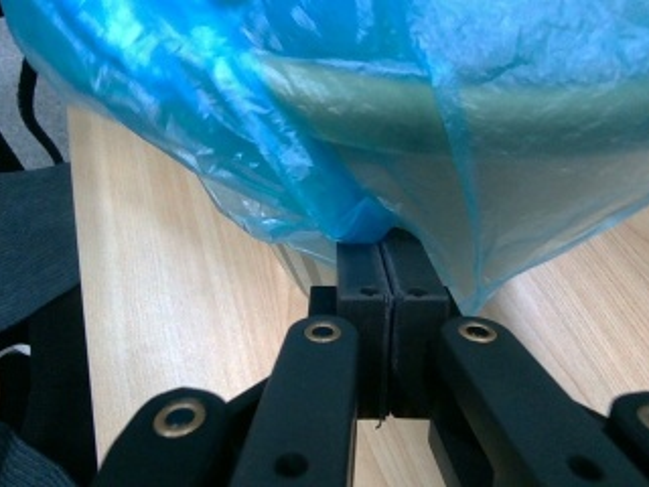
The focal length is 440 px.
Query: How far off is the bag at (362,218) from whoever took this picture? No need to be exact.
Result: 10 cm.
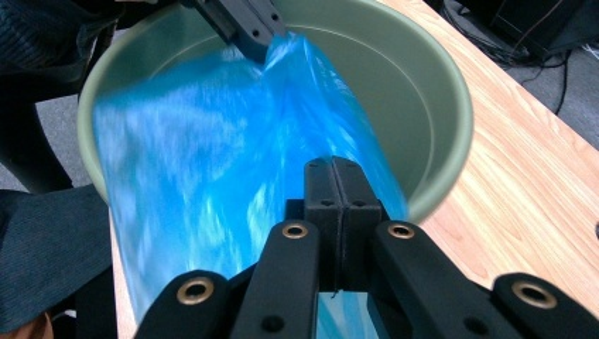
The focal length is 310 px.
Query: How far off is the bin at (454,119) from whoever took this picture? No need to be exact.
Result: 17 cm.
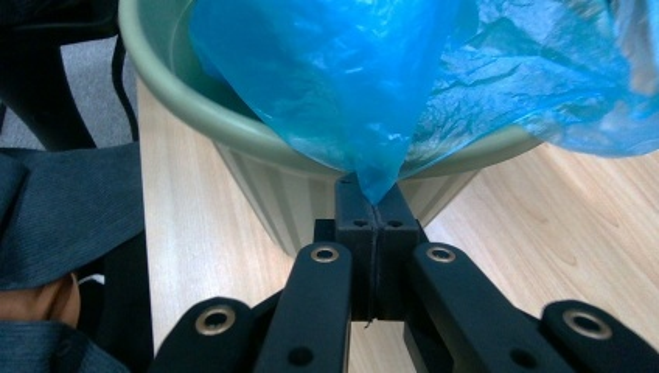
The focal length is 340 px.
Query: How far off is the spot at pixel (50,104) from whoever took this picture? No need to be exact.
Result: 43 cm.
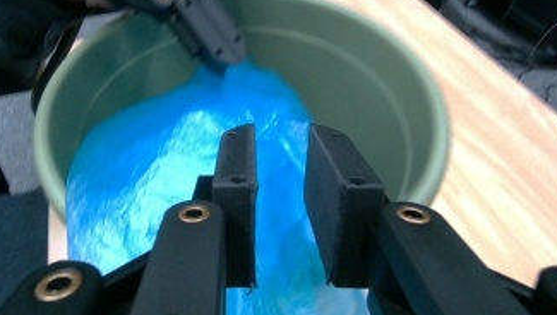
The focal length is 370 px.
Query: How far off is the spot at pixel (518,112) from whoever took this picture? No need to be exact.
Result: 49 cm.
